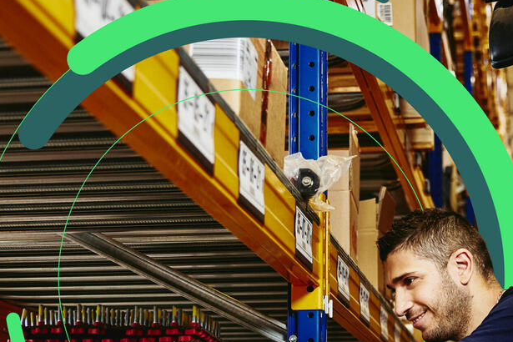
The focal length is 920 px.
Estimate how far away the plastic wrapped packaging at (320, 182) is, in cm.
249.4
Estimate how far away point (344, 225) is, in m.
3.561
